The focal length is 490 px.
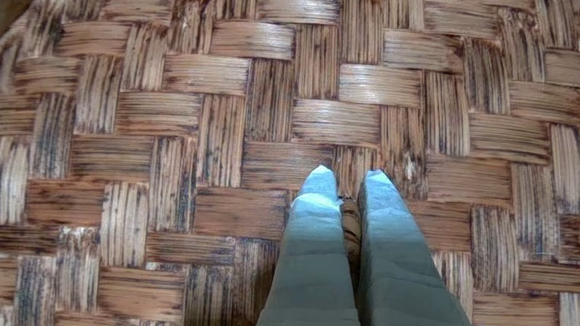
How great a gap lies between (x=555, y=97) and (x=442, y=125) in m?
0.039

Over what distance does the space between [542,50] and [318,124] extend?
0.078m

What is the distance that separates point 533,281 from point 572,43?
0.080m

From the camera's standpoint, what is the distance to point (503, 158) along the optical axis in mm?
150

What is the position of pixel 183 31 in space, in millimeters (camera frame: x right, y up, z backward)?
(-34, 42, -163)

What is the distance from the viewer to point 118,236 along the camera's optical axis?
0.477 ft

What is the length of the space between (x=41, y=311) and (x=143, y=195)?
0.044m

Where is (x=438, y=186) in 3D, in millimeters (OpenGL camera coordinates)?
(45, -7, -147)

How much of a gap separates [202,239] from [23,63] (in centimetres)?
8.3

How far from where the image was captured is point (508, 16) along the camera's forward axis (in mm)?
164

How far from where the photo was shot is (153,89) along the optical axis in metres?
0.157

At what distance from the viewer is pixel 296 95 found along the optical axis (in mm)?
155

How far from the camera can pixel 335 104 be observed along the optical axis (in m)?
0.154

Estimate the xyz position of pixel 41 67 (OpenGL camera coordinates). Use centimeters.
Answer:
(-7.9, 3.0, -16.2)

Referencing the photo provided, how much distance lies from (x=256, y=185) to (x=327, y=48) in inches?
1.95

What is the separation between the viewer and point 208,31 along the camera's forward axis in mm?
162

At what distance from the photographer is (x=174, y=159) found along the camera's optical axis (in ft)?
0.495

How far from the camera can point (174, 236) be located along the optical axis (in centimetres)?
14.5
